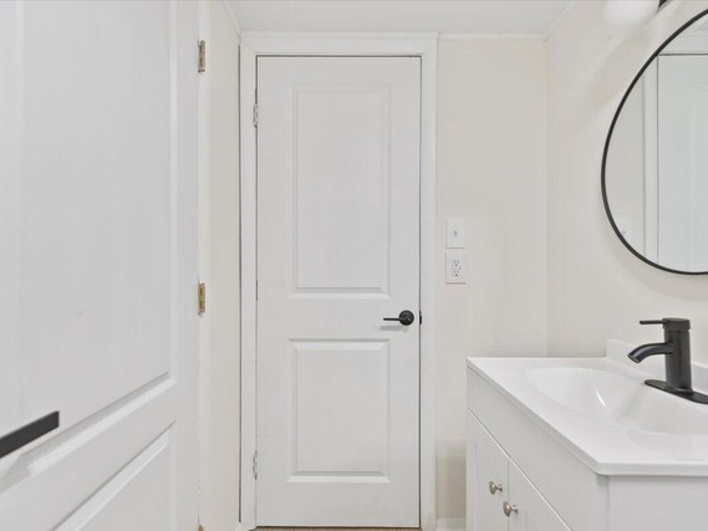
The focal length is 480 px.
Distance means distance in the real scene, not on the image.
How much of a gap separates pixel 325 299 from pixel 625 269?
1134 mm

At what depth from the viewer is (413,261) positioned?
2.10 metres

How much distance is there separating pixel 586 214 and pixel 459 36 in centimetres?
95

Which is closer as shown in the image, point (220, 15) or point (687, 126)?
point (687, 126)

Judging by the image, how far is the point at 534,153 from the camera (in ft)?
6.93

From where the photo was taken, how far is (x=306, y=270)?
6.85 feet

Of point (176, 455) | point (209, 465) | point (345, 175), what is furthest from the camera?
point (345, 175)

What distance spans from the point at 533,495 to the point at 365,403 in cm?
111

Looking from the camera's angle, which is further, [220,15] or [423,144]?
[423,144]

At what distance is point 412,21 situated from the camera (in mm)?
1978

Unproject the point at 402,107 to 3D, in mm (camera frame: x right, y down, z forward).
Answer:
(209, -685, 2090)

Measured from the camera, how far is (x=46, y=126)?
72 cm

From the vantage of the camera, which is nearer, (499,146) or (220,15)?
(220,15)

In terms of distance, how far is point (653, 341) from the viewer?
1.42 m

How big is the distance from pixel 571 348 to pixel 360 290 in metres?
0.87

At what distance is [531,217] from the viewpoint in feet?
6.93

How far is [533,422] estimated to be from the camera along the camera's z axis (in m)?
1.05

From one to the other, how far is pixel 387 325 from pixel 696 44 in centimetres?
139

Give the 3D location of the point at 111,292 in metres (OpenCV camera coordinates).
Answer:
(-0.45, 0.05, 0.89)

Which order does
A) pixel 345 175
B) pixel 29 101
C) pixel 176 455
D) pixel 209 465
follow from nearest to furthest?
pixel 29 101, pixel 176 455, pixel 209 465, pixel 345 175

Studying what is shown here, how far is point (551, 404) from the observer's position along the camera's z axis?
1.06 m

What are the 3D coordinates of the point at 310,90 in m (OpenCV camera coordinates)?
(-0.19, -0.76, 2.08)

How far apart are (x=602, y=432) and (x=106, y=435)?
91 centimetres
